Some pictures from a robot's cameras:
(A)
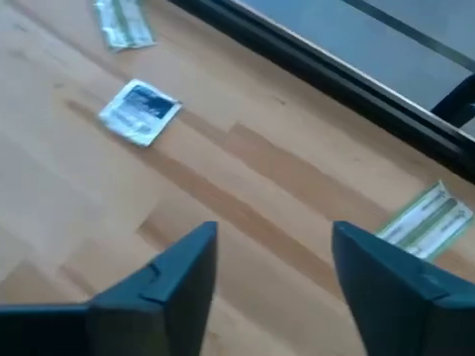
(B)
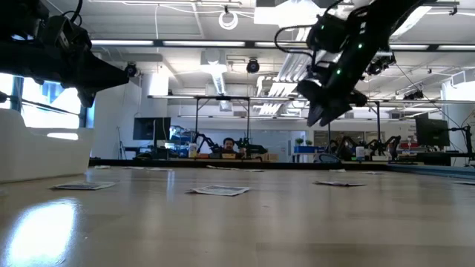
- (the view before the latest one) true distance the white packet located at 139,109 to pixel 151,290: 0.22 m
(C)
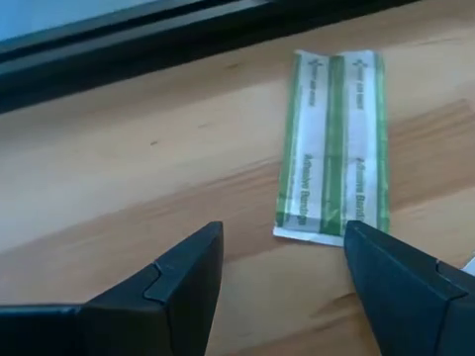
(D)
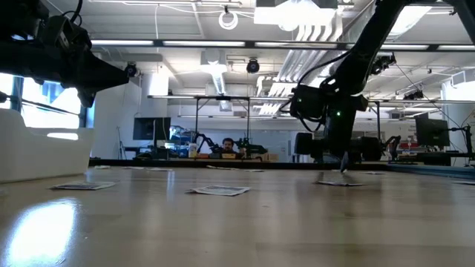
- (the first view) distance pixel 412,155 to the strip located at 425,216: 0.05 m
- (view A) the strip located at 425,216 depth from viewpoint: 0.24 m
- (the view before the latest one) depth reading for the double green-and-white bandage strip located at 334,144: 0.13 m
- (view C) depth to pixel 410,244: 0.11 m
